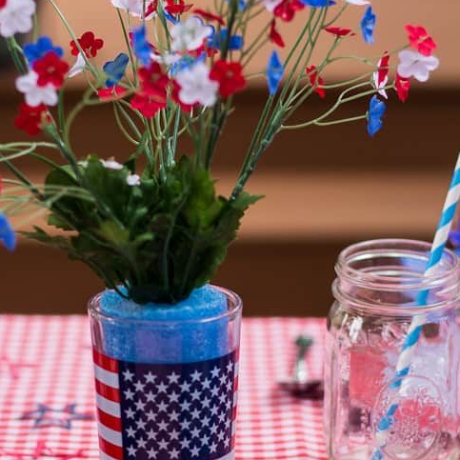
> For this image, determine the depth of the blue glitter foam in vase at pixel [168, 329]. No need to be exact. Say it as you would aloud.
ninety-five centimetres
> how far away is the glass vase at pixel [166, 431] from the camera in this shot
No need to be exact. Say it as you would aloud.
ninety-seven centimetres
> In this picture, how far from the camera is point [210, 81]? No need to be exact. Say it as you would aloud.
eighty-seven centimetres
> Compute the depth of point [130, 430] in camera coordinates. No need to be exact. Say it as you would aloud.
ninety-seven centimetres
> which is deeper point [430, 418] or point [179, 316]
point [430, 418]
> how far the glass vase at pixel [166, 431] from the blue glitter foam in vase at pixel [168, 329]
No need to be exact. Say it as you would aloud.
six centimetres
> Point [210, 81] is how far from point [430, 418]? No need to be exact. Say it as you would aloud.
thirty-two centimetres
> How far is point [179, 316] located from point [130, 430]? No need to be exact. Say it as you would aloud.
seven centimetres
